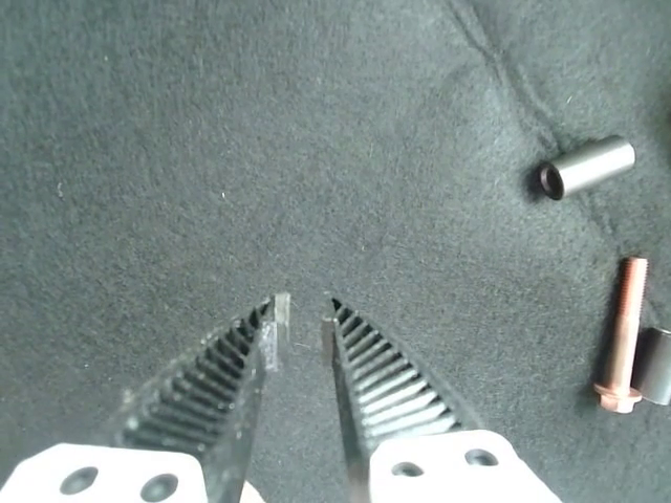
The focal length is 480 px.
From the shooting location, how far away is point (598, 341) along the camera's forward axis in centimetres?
21.8

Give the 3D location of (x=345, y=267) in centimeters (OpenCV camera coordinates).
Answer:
(0.9, 0.9, 20.2)

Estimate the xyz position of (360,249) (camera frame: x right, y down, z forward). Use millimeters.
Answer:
(15, 2, 201)

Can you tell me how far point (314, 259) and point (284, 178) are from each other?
36mm

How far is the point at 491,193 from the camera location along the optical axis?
201mm

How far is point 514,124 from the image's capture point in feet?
0.647

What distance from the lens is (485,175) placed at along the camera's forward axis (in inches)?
7.85

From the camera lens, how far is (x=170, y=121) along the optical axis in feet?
0.608

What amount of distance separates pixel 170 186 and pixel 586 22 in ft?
0.587

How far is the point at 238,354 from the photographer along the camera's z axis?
105 millimetres

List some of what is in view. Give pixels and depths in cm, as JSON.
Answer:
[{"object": "sleeve", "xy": [587, 169], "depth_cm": 18.8}, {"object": "bolt", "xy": [624, 336], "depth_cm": 21.1}]

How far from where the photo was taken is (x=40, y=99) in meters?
0.180

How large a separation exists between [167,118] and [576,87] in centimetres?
16.5

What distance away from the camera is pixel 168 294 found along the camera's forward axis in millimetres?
197

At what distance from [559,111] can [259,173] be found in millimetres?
126
